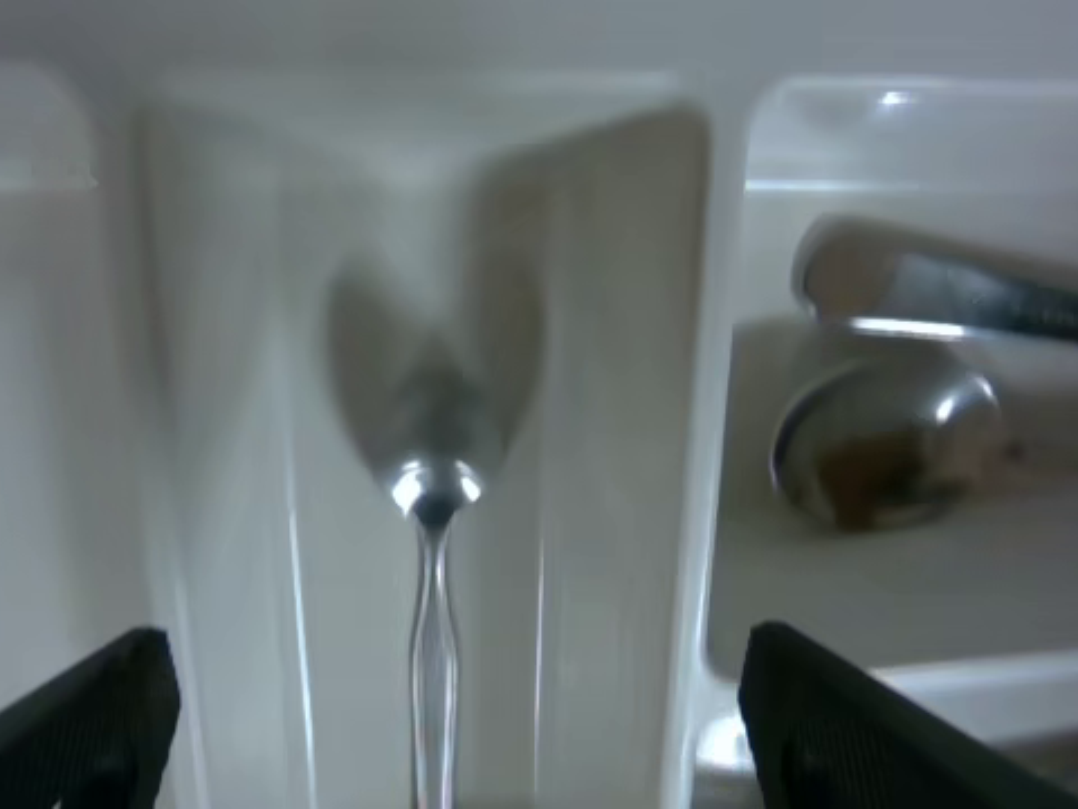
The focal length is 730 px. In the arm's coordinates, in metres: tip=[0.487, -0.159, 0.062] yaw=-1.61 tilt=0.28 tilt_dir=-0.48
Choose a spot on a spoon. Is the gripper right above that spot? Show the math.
Spoon: at (445, 439)
Where the gripper would land: (424, 505)
Offset right in the picture ≈ 0.004 m
Offset up in the picture ≈ 0.013 m
Picture right, in the arm's axes = (cos(yaw), sin(yaw)) = (cos(-1.61), sin(-1.61)) = (-0.039, -0.999)
Picture up, in the arm's axes = (-sin(yaw), cos(yaw)) = (0.999, -0.039)
Move = offset right * picture right + offset up * picture up = 0.004 * (-0.039, -0.999) + 0.013 * (0.999, -0.039) = (0.013, -0.005) m
New position = tip + move = (0.487, -0.159) + (0.013, -0.005) = (0.500, -0.164) m
Distance to move = sqrt(0.013^2 + (-0.005)^2) = 0.014 m
Lined up (within 0.02 m)? 0.014 < 0.02, so yes
